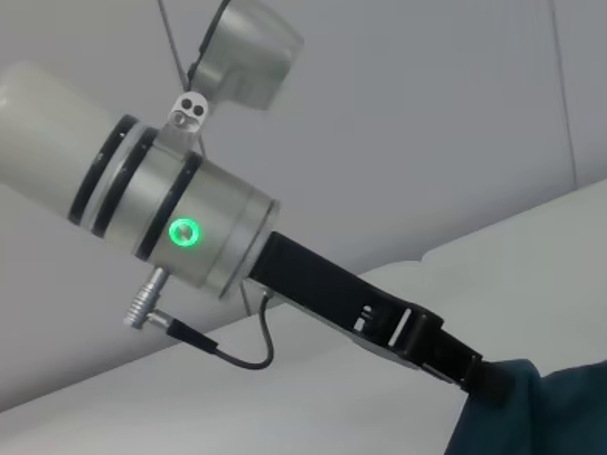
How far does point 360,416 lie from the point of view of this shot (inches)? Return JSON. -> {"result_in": 24.8}
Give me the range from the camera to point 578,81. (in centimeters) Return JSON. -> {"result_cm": 95.0}
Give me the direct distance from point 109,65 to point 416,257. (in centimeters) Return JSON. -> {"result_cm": 34.3}
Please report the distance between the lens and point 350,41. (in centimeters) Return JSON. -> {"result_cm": 83.7}
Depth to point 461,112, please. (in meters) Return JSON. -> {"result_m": 0.901}
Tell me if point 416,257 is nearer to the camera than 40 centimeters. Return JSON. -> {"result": false}
